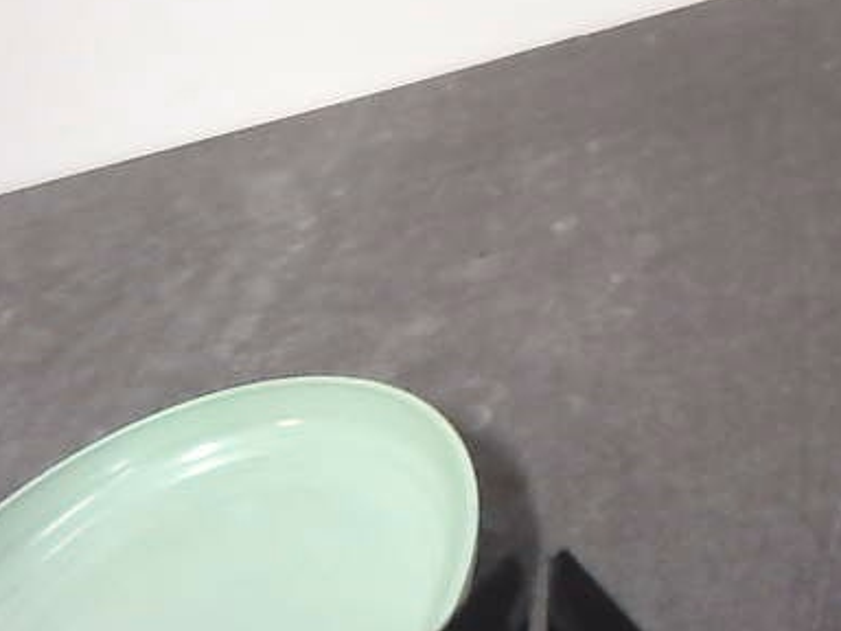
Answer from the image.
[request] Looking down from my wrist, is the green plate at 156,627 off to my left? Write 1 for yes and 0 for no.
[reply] 1
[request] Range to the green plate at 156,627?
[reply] Approx. 30.4 cm.
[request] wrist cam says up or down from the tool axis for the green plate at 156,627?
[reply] Down.
